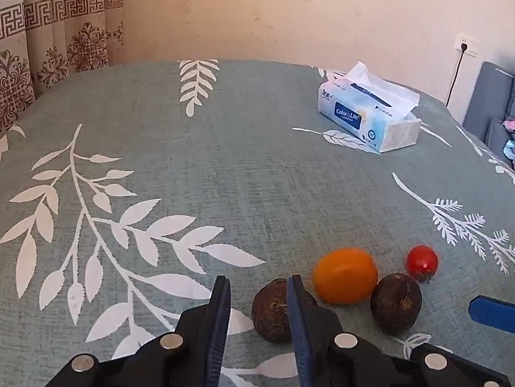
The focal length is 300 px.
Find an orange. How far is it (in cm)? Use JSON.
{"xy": [346, 276], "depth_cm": 17.0}
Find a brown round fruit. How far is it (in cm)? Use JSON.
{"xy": [396, 298], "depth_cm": 16.4}
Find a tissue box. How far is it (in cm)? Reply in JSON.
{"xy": [383, 124], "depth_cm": 31.8}
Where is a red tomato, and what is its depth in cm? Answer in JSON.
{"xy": [421, 261], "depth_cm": 19.9}
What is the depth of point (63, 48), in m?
0.424
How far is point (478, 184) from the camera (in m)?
0.332
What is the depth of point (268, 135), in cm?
33.2
